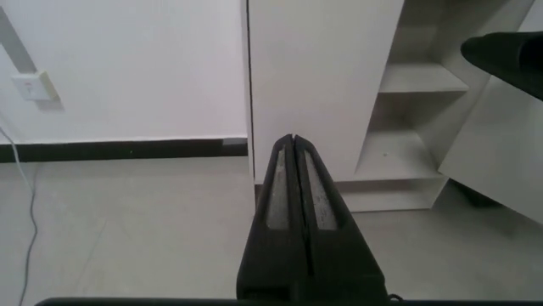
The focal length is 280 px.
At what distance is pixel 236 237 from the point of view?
25.07 inches

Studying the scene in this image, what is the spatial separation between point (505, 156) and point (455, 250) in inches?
9.77

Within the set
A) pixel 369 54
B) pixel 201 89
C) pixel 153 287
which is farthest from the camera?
pixel 201 89

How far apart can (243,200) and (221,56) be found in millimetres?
354

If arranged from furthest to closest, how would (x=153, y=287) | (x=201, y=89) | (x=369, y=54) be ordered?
(x=201, y=89), (x=153, y=287), (x=369, y=54)

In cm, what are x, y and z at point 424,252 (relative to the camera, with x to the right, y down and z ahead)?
(35.9, 21.6, 62.8)

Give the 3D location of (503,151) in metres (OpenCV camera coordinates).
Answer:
(0.442, -0.012, 0.511)

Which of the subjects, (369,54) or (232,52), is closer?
(369,54)

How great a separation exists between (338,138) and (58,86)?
676mm

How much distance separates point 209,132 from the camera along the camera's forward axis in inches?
30.43

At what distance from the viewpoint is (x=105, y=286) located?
555 mm

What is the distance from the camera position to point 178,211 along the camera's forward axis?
2.239ft

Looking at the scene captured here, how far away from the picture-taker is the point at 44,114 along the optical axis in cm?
70.9

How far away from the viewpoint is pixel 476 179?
0.568m

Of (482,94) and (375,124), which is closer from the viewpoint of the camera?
(482,94)

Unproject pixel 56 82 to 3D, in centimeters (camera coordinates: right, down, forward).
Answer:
(-51.2, -18.1, 66.2)

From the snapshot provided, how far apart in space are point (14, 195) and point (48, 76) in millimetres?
325

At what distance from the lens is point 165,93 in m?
0.695

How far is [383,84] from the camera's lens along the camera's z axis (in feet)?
1.806

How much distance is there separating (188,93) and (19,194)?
1.679 ft

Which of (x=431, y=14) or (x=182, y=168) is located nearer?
(x=431, y=14)

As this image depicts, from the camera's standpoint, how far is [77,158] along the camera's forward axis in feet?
2.566

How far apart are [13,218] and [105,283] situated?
1.053 feet
